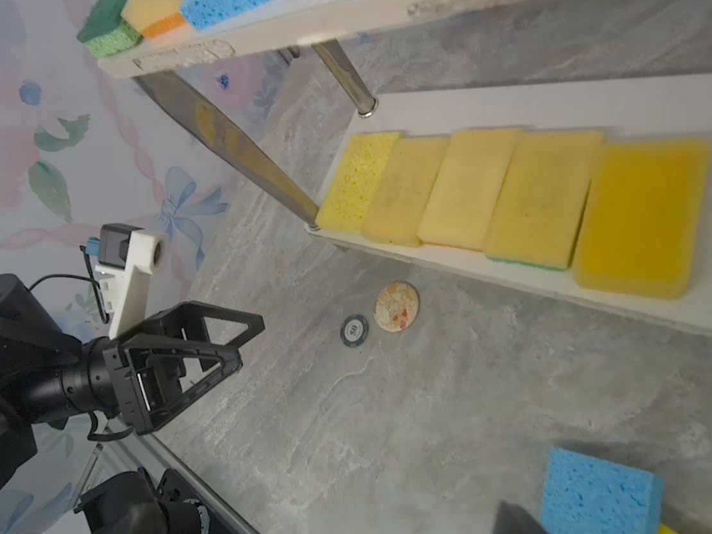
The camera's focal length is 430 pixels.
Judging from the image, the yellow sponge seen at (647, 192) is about 11 centimetres long.
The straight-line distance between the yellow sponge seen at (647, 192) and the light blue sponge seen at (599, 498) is 21 centimetres.
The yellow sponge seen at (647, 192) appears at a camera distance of 32 centimetres.
